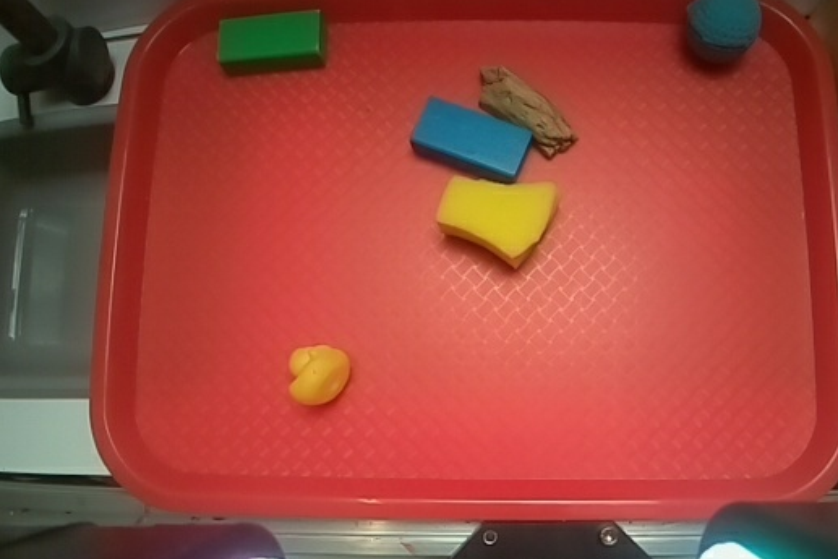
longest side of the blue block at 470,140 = 59 millimeters.
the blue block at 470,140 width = 32 millimeters.
